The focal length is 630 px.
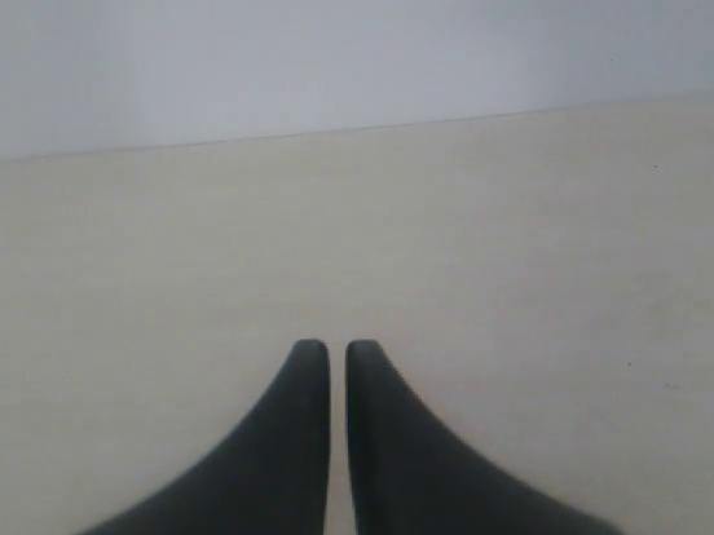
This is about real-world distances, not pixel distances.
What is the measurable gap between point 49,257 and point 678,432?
43.9 centimetres

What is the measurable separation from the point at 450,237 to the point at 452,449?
1.308 feet

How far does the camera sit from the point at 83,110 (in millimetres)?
609

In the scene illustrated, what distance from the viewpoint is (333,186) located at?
0.55 metres

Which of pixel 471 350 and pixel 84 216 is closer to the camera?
pixel 471 350

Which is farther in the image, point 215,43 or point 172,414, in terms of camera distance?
point 215,43

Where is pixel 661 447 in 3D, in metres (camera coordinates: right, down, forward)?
(0.145, 0.085, 0.314)

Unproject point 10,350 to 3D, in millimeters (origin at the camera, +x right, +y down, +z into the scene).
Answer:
(-220, 53, 405)

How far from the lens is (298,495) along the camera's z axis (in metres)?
0.07

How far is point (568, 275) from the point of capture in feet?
1.39

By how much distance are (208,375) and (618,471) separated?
22.2cm

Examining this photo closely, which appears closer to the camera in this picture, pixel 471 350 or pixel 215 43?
pixel 471 350

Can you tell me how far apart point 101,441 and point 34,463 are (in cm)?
3.4

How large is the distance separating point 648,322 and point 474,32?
0.32m

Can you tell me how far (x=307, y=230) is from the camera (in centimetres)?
49.6

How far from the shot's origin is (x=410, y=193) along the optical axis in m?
0.53

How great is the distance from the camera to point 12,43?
56.6cm

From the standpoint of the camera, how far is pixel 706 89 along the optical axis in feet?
2.03

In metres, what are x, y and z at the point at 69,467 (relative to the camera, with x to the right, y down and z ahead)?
(-0.147, 0.102, 0.329)

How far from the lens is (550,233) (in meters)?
0.47

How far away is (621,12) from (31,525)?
58.5 centimetres
